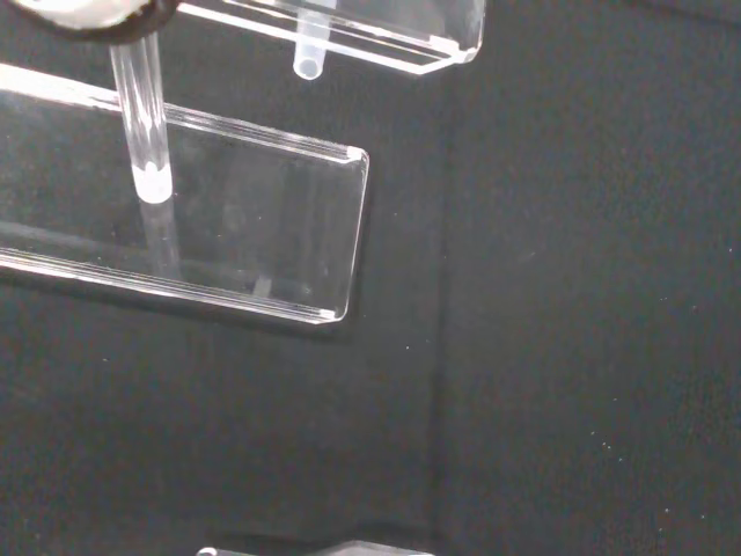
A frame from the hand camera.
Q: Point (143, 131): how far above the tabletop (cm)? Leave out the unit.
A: 6.3
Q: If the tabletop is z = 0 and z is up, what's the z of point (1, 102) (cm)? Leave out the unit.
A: 0.0
